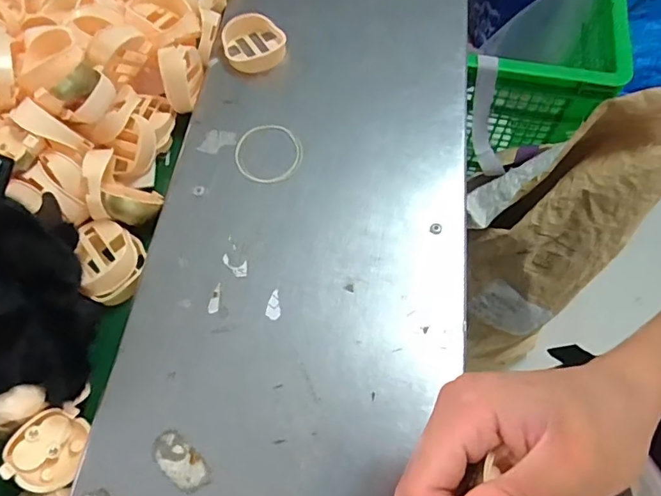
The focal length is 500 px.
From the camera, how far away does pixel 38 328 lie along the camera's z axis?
0.319 metres

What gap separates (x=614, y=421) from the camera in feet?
0.694

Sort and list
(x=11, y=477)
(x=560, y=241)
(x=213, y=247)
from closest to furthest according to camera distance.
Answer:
(x=11, y=477) < (x=213, y=247) < (x=560, y=241)

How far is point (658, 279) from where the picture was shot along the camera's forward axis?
127.7cm

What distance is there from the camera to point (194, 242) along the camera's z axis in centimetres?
38.5

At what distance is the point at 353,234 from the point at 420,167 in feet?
0.278

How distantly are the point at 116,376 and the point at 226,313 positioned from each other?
8.3 centimetres

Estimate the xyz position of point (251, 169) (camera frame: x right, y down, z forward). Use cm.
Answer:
(-6.4, -6.4, 41.3)

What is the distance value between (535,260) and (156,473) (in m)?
0.606

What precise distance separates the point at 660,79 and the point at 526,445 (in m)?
1.389

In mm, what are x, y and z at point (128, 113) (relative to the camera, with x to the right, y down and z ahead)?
(-166, -110, 417)

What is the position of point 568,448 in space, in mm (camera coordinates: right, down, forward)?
(95, 80, 199)

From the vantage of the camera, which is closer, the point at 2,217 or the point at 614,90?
the point at 2,217

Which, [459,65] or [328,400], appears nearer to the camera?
[328,400]

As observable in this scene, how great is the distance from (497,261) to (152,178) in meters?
0.527

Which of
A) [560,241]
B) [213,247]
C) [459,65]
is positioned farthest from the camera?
[560,241]

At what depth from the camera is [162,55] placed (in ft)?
1.421

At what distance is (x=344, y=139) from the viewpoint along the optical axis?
437mm

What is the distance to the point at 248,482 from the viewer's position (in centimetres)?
30.9

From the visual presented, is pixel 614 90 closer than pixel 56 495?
No

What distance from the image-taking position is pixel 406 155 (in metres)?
0.423

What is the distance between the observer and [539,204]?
2.328 feet

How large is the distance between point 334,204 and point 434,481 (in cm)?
23.7
